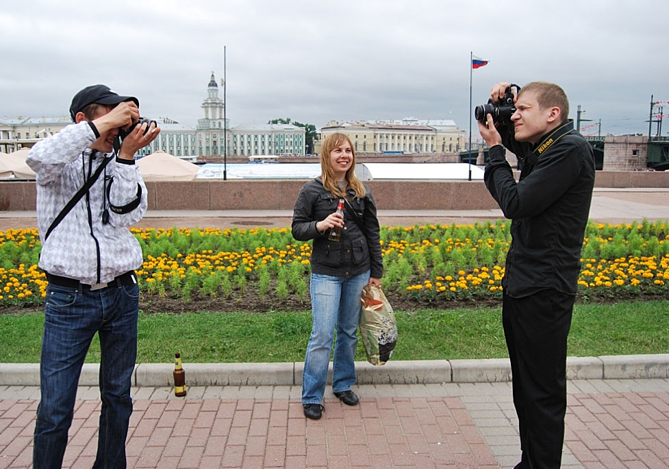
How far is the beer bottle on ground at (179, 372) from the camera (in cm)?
399.4
